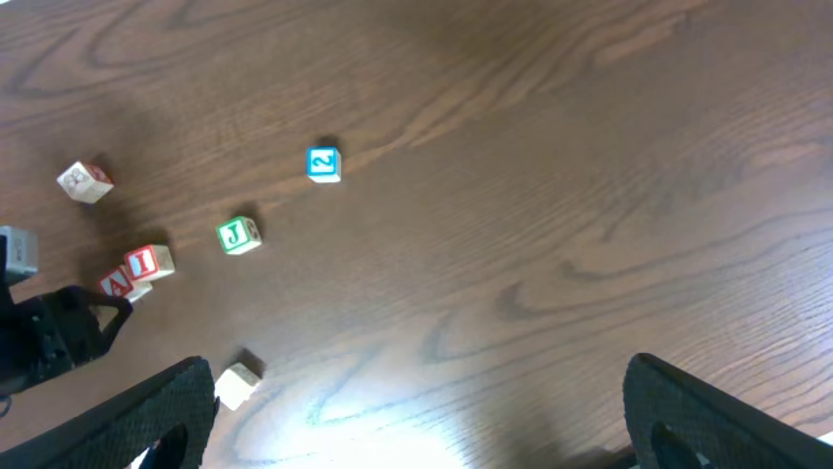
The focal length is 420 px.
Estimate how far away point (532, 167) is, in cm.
46.0
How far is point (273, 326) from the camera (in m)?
0.45
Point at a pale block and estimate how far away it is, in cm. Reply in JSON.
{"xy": [149, 261], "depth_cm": 42.7}
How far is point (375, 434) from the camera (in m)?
0.44
